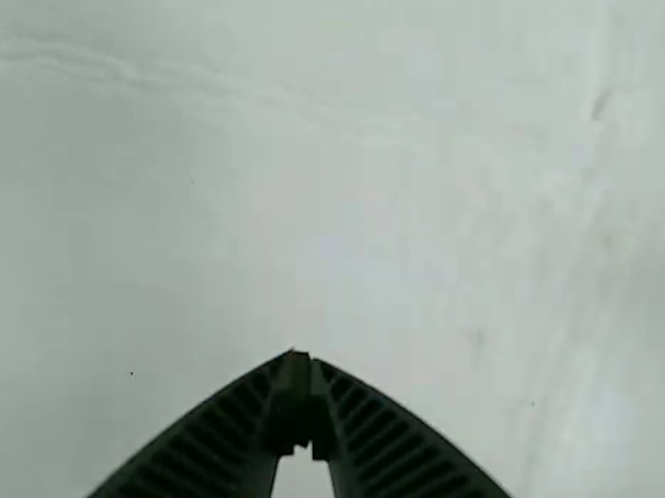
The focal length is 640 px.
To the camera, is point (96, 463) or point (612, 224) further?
point (96, 463)

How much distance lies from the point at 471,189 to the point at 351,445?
0.145m

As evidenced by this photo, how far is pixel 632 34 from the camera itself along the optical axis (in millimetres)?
218

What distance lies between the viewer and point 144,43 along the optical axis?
0.827 feet

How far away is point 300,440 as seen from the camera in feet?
0.394

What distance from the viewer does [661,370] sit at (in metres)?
0.218

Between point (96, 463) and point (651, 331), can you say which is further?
point (96, 463)

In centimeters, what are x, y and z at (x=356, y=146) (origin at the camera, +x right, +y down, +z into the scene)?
(0.9, -3.7, 23.7)

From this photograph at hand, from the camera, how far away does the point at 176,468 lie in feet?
0.319

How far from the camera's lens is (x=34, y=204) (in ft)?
0.863

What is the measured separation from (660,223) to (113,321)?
8.09 inches

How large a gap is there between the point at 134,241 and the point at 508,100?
0.492 ft

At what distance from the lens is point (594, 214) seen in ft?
0.727

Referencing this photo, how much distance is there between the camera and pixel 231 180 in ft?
0.809

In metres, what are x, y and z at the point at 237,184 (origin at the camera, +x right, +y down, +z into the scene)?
(-0.036, -0.024, 0.246)

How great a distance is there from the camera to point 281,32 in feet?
0.792

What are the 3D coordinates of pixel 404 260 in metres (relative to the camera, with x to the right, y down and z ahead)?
(0.026, 0.004, 0.235)

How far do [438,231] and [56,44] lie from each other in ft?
0.544

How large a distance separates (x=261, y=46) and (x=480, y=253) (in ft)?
0.362

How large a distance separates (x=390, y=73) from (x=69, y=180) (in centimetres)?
13.3

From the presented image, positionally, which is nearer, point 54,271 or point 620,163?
point 620,163
